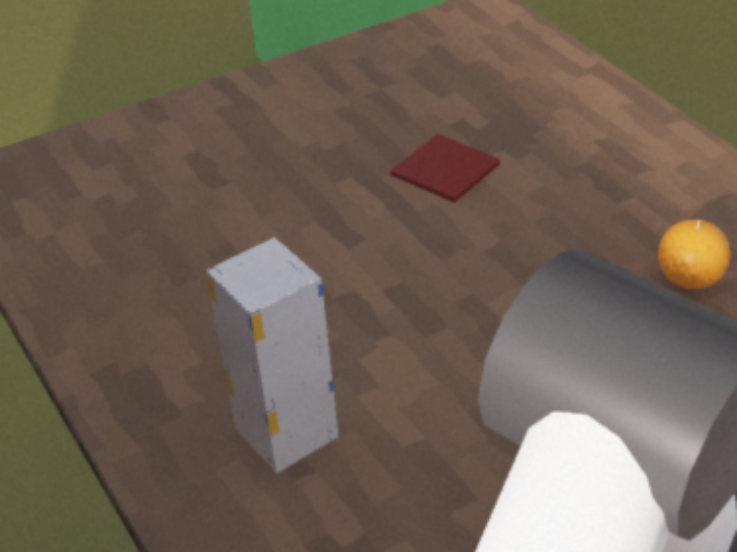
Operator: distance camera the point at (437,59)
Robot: 1568mm
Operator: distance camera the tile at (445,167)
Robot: 1378mm
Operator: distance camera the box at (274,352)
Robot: 982mm
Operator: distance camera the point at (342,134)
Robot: 1450mm
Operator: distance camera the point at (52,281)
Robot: 1276mm
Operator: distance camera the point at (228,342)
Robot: 1017mm
